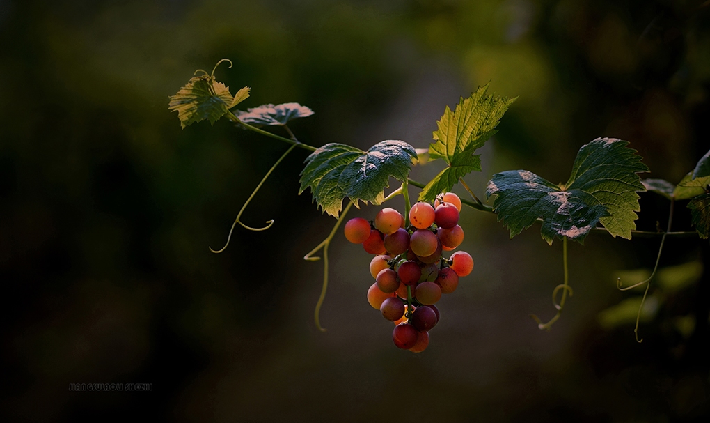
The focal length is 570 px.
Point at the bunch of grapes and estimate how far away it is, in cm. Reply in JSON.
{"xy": [413, 265], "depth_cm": 36.5}
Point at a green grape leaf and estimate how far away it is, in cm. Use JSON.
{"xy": [578, 196], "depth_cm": 38.2}
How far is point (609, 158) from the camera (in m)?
0.395
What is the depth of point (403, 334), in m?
0.369
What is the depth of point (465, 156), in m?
0.376
